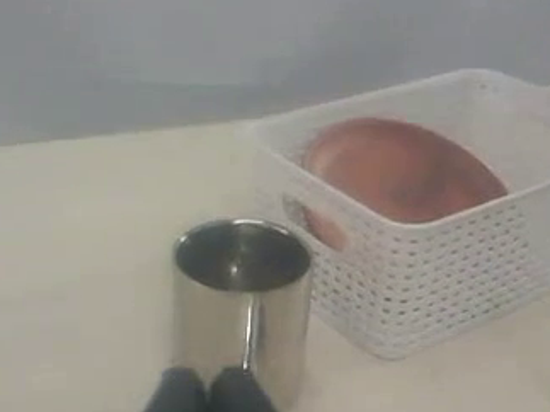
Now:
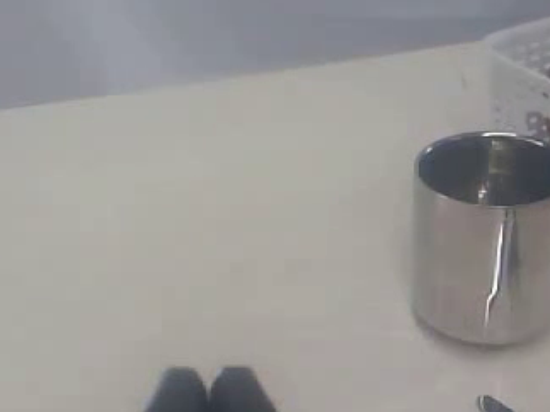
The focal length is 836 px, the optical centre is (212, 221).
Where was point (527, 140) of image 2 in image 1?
[273, 228]
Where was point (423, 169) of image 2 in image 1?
[179, 257]
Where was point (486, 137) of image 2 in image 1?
[237, 224]
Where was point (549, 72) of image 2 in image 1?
[301, 158]
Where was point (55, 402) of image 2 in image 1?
out of view
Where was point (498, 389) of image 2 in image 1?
out of view
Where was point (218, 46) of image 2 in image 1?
[4, 108]
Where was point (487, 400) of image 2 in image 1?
out of view
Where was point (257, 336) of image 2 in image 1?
out of view
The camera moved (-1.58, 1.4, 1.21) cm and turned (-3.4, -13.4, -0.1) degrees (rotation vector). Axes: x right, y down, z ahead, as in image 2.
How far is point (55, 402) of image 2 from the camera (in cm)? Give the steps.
Same point in image 1: out of view, so can't triangulate
Depth ~ 37.4 cm
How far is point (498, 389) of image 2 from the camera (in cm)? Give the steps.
Same point in image 1: out of view, so can't triangulate
Depth ~ 35.4 cm
